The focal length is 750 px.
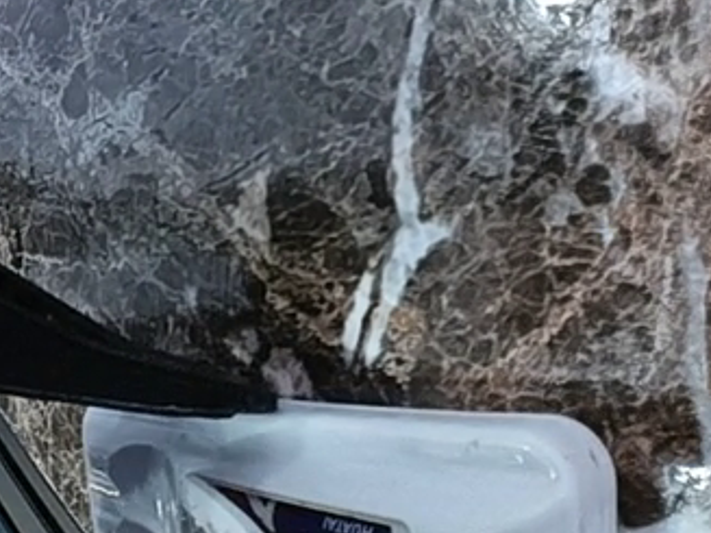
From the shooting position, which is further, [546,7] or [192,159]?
[192,159]

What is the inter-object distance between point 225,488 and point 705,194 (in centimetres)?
9.6

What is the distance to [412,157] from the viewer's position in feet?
0.403

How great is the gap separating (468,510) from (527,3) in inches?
2.91

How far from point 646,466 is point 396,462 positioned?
3.7 centimetres

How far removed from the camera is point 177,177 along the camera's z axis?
16.8cm

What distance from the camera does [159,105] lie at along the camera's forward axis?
170mm

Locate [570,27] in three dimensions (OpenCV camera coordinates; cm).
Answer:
(3.2, -3.4, 10.1)

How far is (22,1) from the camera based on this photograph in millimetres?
224

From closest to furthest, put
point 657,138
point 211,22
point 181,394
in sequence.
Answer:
point 657,138
point 181,394
point 211,22

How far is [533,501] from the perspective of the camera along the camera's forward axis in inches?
3.76

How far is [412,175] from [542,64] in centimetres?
3.0

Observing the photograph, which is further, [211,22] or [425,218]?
[211,22]

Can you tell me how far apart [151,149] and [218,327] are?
0.157 feet

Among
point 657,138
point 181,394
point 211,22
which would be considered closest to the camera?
point 657,138

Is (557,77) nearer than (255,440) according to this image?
Yes

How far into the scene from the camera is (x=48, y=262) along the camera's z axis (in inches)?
8.50

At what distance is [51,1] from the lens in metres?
0.209

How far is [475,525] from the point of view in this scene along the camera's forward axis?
0.330 ft

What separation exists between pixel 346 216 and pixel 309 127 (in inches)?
0.75

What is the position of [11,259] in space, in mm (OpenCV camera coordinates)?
(-117, -1, 236)

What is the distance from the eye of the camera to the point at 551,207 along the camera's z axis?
0.107 meters

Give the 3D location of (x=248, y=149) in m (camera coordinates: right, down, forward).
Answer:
(-0.022, -0.024, 0.150)
